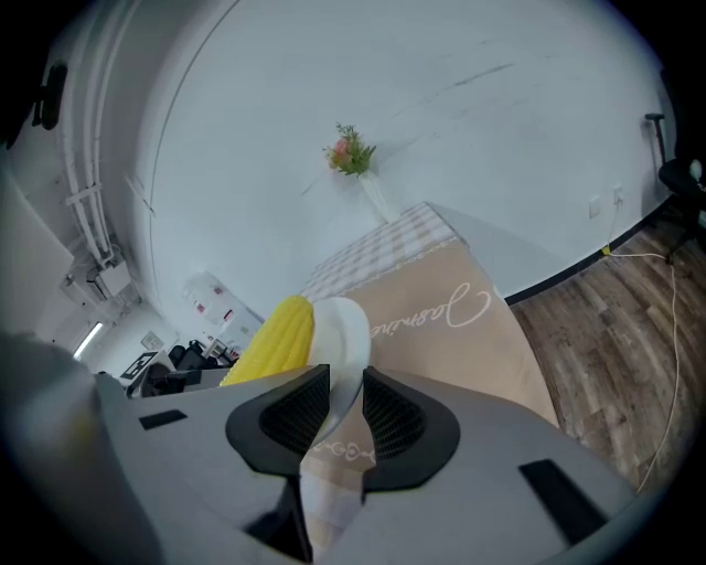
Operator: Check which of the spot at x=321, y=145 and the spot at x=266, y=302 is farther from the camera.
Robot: the spot at x=266, y=302
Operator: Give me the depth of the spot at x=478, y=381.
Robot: 0.115 m
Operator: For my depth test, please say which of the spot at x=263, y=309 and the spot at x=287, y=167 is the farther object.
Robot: the spot at x=263, y=309
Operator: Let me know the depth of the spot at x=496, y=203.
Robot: 0.496 m
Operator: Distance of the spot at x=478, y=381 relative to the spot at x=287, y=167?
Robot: 0.848 m
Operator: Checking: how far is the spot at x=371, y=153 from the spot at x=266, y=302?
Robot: 1.205 m
